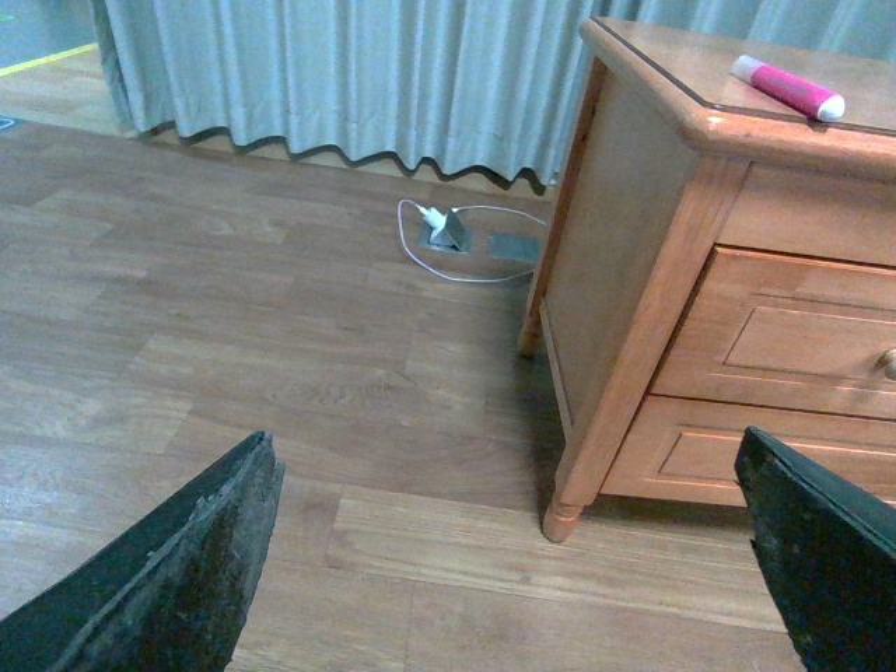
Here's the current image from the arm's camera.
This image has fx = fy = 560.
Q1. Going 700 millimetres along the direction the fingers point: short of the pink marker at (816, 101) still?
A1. no

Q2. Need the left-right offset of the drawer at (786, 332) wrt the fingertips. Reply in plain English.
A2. Roughly 270 millimetres right for the drawer at (786, 332).

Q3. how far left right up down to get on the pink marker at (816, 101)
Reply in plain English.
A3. About 219 millimetres right and 26 millimetres up.

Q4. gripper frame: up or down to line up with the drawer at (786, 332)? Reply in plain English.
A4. It's down.

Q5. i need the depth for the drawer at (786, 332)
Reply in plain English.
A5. 458 millimetres, roughly.

